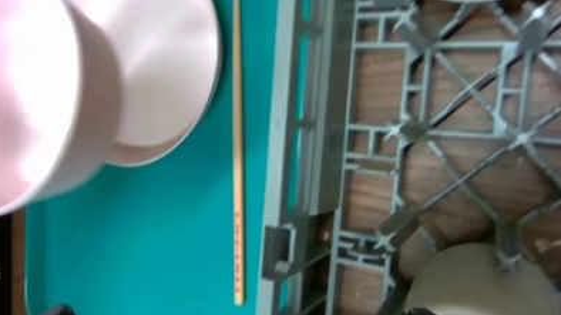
Please compute the straight-line distance between point (x=211, y=181) and point (x=217, y=304). Report lengths in centimetres. Just the number.
Answer: 10.1
how far is point (x=218, y=282) from point (x=333, y=195) in real life
Report lengths in centimetres. Just the number.
Answer: 13.7
Depth to point (x=333, y=274), please. Report lengths in centimetres. Just the number.
Answer: 31.2
Figure out the depth difference between point (x=211, y=181) and the closer point (x=470, y=12)
Report lengths in centimetres. Just the number.
Answer: 9.8
